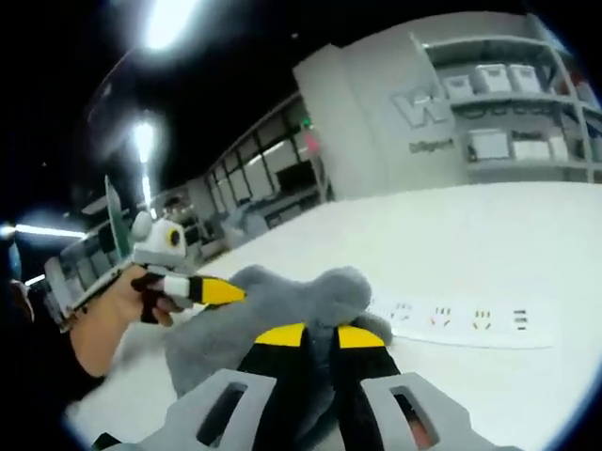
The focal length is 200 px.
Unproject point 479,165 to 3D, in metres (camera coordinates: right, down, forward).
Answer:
(1.364, -0.569, 1.145)

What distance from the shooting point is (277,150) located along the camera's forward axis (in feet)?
12.203

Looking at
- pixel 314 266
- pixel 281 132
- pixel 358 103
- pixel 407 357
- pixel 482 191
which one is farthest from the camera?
pixel 281 132

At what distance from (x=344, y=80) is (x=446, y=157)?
57.78 inches

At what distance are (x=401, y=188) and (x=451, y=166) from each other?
2.243 ft

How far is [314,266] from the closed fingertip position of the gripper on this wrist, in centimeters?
21.9

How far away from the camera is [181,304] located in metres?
0.203

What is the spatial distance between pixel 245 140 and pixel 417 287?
4887mm

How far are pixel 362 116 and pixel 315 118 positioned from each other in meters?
0.633

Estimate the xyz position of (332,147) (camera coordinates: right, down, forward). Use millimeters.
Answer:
(234, -1083, 2313)

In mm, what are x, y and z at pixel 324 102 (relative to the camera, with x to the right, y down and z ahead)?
(128, -1642, 2084)

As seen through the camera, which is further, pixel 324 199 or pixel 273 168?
pixel 273 168

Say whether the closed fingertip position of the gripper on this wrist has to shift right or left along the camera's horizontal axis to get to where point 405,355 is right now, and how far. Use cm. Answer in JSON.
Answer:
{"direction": "right", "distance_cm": 6.4}

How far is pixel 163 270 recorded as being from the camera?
0.191 metres

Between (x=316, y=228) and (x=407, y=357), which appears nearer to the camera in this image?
(x=407, y=357)

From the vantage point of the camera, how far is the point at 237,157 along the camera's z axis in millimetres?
4530

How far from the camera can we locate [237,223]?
223.0 cm

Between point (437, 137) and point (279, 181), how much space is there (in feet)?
9.499

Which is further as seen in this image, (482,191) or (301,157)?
(301,157)

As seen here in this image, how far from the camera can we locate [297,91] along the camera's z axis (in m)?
2.804

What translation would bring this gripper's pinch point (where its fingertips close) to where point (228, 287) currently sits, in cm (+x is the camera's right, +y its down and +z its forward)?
(-10.2, 0.0, 6.5)

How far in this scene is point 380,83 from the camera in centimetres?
173.7

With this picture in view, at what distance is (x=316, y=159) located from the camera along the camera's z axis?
2394 millimetres

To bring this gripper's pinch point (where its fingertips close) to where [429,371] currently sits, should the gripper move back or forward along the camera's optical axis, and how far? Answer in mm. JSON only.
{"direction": "back", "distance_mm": 24}

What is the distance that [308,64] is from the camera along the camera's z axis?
1.909m

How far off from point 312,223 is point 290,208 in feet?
5.499

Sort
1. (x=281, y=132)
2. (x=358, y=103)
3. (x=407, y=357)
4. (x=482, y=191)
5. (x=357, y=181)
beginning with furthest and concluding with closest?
(x=281, y=132)
(x=357, y=181)
(x=358, y=103)
(x=482, y=191)
(x=407, y=357)
